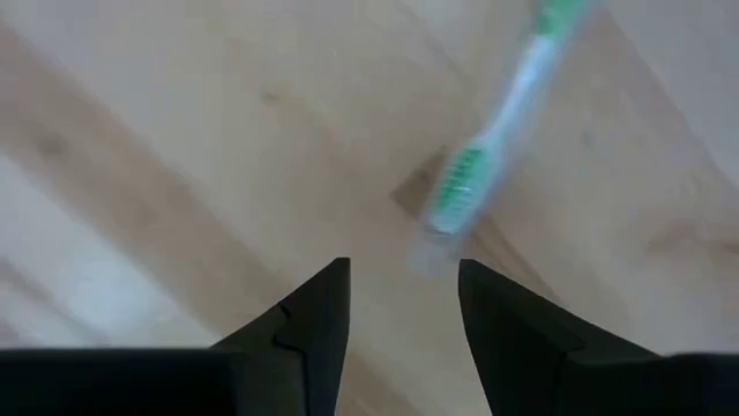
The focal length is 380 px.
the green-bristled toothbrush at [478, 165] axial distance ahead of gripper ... 3 cm
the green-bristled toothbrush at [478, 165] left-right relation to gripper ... right
